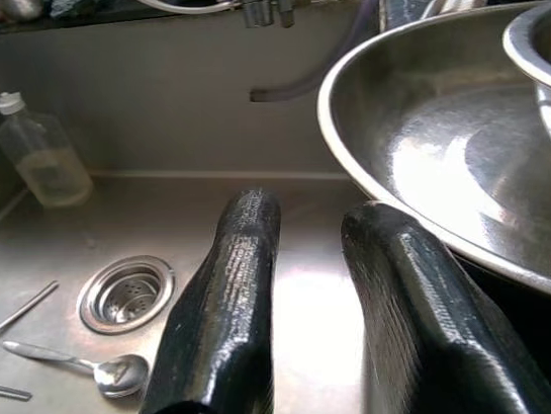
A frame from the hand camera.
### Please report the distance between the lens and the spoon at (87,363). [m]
Estimated at 0.398 meters.

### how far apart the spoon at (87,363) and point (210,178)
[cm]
The distance is about 28.7 centimeters.

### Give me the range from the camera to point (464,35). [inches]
About 7.3 inches.

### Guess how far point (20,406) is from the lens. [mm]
Roughly 371 millimeters from the viewpoint.

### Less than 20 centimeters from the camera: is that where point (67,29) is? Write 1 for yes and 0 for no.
0

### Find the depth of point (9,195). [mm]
Somewhere near 587 millimeters.

